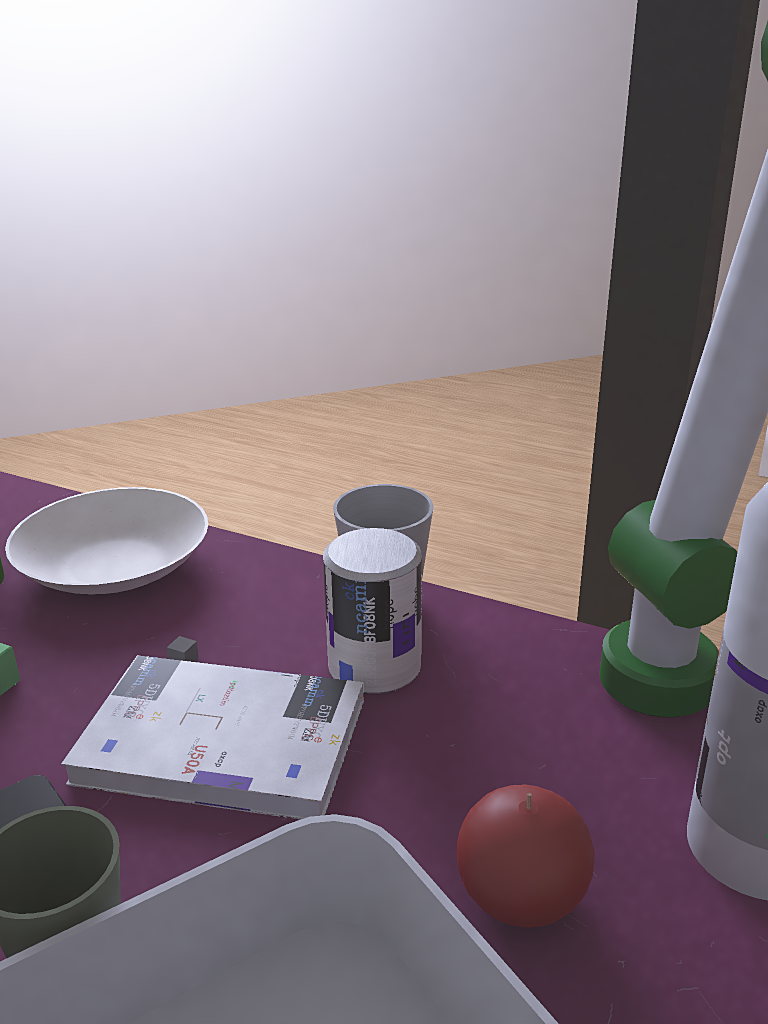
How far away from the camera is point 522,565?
8.672 feet

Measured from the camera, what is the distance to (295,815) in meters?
0.648

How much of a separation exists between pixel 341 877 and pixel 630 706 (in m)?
0.281

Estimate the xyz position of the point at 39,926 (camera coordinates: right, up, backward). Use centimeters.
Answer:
(-16.7, -20.1, -47.6)

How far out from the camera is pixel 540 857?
0.535 metres

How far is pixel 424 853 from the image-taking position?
620mm

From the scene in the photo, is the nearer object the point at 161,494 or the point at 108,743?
the point at 108,743

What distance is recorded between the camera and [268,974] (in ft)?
1.779

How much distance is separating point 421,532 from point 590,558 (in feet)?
4.235

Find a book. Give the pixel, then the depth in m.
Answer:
[220, 737], 0.689 m

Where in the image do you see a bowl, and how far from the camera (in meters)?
(107,539), 0.966 meters

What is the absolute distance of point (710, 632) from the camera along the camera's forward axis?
7.754 ft

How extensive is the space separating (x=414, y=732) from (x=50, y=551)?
0.420 meters

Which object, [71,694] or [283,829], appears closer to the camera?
[283,829]

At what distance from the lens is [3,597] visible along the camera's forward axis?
88.5 cm

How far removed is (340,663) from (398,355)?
3.128 meters

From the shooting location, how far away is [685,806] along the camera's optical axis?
65.2cm

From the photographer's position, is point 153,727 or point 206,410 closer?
point 153,727

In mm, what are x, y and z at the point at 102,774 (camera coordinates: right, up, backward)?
(-191, -178, -666)
